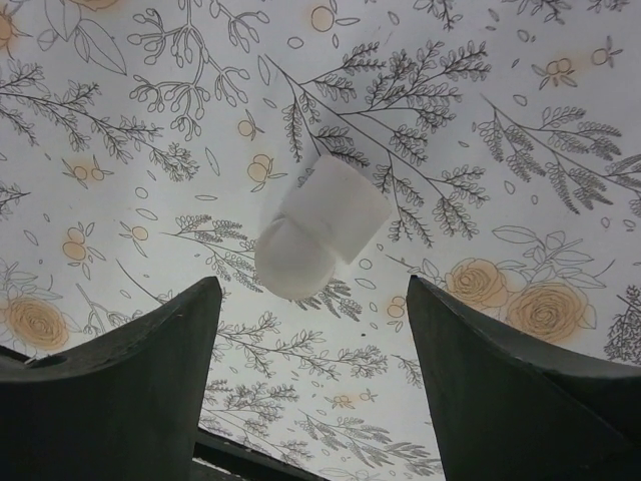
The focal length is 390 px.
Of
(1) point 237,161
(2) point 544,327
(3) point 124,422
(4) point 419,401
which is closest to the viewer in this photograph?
(3) point 124,422

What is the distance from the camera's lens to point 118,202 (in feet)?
0.65

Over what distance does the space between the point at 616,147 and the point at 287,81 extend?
0.14 metres

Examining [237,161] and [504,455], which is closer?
[504,455]

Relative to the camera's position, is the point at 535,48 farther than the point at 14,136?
No

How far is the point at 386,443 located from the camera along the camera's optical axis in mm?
250

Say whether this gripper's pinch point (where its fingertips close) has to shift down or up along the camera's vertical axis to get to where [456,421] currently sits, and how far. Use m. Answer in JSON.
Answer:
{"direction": "down", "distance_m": 0.029}

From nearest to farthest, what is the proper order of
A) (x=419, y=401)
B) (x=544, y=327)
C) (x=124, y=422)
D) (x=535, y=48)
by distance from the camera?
(x=124, y=422)
(x=535, y=48)
(x=544, y=327)
(x=419, y=401)

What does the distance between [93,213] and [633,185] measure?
0.836 ft

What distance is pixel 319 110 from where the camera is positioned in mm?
168

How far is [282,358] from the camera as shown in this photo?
229mm

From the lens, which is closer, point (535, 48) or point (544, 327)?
point (535, 48)

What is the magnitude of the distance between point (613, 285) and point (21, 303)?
32.4 centimetres

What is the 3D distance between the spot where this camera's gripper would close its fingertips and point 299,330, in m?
0.08

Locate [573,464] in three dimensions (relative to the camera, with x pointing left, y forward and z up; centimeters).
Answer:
(-4.0, 6.1, -3.5)

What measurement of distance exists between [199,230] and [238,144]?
50mm

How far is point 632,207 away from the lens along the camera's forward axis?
172mm

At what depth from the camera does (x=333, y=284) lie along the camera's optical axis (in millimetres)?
204

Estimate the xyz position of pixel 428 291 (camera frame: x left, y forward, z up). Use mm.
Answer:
(-35, 127, -16)

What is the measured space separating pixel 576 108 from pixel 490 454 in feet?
0.47

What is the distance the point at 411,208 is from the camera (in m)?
0.18

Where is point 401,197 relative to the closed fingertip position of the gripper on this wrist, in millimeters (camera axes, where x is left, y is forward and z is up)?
(-40, 32, 38)

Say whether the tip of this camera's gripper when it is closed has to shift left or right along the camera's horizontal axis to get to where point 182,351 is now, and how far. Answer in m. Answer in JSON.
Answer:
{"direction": "left", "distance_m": 0.035}

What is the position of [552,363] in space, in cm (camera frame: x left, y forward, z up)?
(-4.3, 7.2, -2.2)

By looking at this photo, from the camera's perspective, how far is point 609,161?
16.5 cm

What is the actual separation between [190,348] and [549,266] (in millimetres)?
167

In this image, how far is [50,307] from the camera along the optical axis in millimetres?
230
